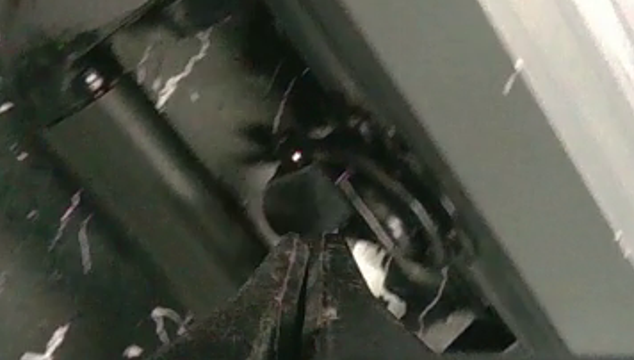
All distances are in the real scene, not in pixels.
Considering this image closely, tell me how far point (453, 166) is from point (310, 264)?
43 mm

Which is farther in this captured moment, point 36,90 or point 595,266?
point 36,90

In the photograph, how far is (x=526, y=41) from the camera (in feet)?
0.287

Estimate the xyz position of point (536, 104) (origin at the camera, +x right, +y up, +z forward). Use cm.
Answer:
(2.6, 0.9, 9.0)

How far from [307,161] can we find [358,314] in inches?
2.55

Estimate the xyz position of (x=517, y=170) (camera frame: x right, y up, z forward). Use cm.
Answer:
(2.5, 0.1, 9.6)

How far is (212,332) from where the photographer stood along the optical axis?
0.312ft

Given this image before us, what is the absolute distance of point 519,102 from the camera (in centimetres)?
9.0

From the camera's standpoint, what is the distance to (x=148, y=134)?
15.8 cm

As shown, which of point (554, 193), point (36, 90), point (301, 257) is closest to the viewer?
point (554, 193)

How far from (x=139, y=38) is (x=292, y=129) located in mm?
41

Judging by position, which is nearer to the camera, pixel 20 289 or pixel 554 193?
pixel 554 193

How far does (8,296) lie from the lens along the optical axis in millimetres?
183

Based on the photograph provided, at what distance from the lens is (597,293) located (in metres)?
0.103

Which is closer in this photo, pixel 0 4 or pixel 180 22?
pixel 180 22

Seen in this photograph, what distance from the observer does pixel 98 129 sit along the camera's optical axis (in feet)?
0.510

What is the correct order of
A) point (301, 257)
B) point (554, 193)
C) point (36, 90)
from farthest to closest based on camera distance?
1. point (36, 90)
2. point (301, 257)
3. point (554, 193)

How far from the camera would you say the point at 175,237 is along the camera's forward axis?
168 mm

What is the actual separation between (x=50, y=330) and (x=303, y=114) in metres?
0.079

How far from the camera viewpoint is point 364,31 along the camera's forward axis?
92mm

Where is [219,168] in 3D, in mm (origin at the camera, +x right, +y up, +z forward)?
(-23, 3, 186)
